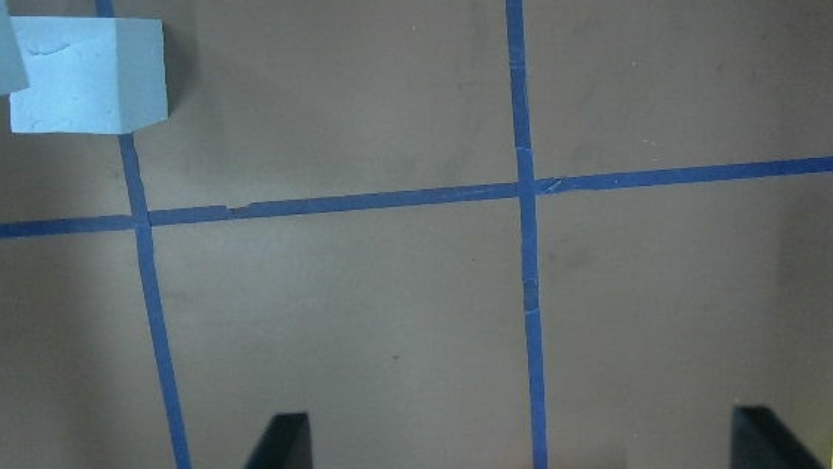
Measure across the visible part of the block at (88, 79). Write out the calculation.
True size ≈ 5.8 cm
Edges: (88, 131), (90, 18)
Size in the image = √((90 − 88)² + (131 − 18)²) = 113 px
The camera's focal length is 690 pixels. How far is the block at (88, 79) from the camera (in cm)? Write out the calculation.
Distance from the camera = focal length × true size ÷ size in the image = 690 × 5.8 ÷ 113 = 35.4 cm
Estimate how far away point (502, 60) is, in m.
0.42
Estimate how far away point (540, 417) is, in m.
0.47
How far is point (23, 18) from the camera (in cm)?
35.1
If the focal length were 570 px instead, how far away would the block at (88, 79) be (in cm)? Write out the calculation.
Distance from the camera = focal length × true size ÷ size in the image = 570 × 5.8 ÷ 113 = 29.3 cm
